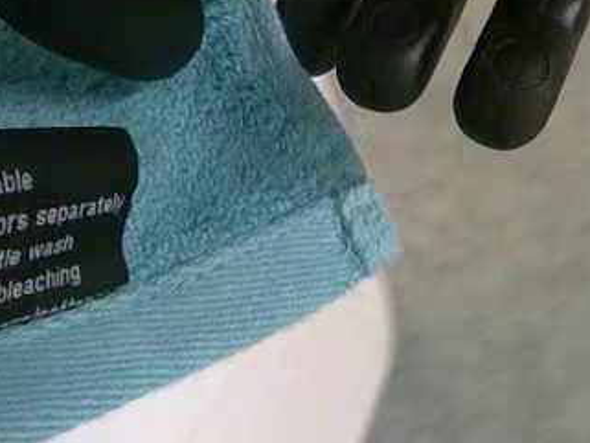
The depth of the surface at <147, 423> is 274 millimetres.
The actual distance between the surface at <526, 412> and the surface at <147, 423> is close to 425 millimetres.
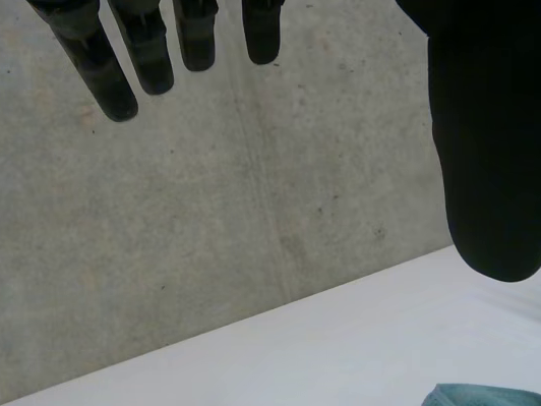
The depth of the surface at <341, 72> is 743 millimetres.
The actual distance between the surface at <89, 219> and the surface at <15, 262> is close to 124 millimetres.
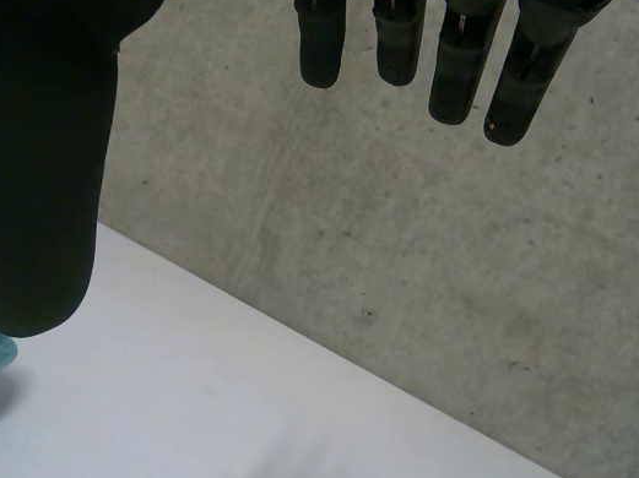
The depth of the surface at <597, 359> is 616 millimetres.
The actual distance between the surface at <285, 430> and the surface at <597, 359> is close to 413 millimetres.
